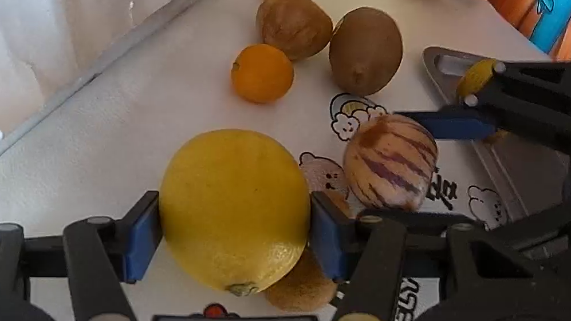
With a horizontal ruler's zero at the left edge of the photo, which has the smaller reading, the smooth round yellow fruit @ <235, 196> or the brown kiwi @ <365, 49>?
The smooth round yellow fruit.

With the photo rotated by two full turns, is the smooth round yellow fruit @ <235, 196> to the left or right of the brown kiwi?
Left.

